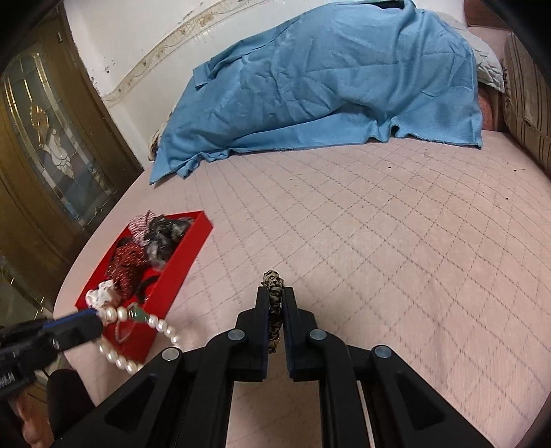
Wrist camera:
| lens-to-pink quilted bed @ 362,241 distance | 0.22 m |
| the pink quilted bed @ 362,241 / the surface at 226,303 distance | 0.17 m |
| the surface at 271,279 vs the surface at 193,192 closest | the surface at 271,279 |
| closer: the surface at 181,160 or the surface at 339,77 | the surface at 339,77 |
